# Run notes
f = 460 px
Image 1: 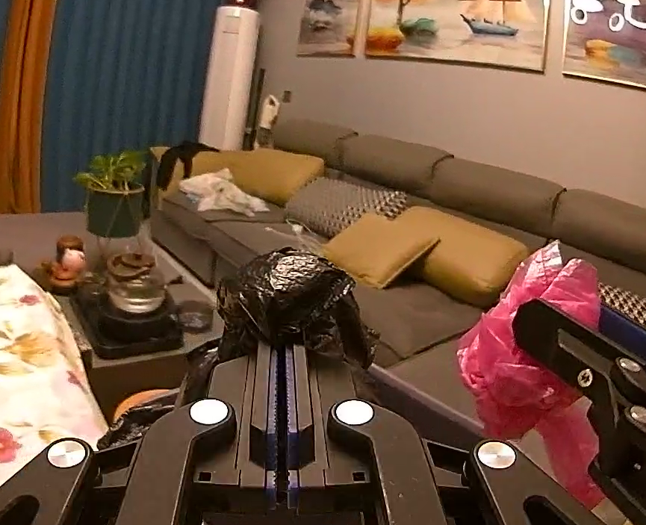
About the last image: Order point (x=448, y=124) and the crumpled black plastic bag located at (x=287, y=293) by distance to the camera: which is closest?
The crumpled black plastic bag located at (x=287, y=293)

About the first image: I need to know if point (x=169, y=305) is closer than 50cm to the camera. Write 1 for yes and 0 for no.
0

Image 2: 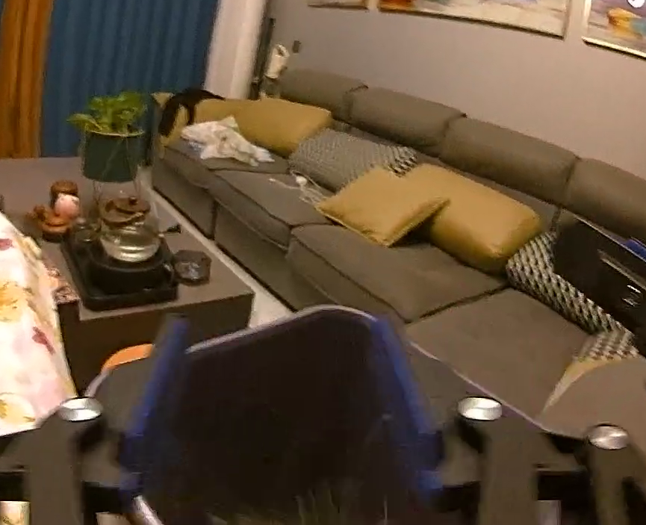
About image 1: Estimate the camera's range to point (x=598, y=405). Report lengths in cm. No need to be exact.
10cm

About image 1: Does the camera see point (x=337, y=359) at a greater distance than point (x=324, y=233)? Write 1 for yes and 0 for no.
0

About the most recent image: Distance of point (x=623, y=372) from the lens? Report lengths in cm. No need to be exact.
66cm

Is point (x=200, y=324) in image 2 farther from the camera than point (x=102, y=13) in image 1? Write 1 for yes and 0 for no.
0

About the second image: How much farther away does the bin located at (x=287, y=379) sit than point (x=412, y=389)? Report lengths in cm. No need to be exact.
23cm

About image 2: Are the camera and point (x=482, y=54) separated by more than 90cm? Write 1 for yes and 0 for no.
1

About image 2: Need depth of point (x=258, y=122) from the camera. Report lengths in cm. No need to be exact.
256cm

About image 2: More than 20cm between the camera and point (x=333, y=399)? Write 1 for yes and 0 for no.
1

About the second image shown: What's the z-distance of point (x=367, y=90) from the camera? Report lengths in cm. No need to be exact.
241cm

